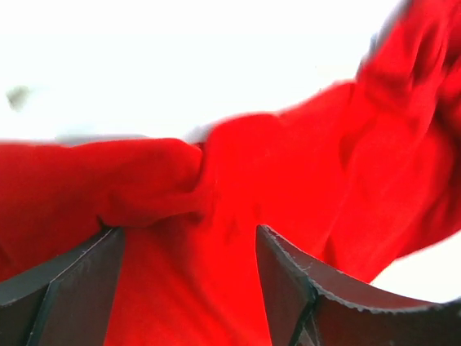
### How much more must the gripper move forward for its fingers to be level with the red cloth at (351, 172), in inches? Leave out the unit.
2.9

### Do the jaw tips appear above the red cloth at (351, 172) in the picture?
no

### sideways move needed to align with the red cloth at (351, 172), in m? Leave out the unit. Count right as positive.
+0.114

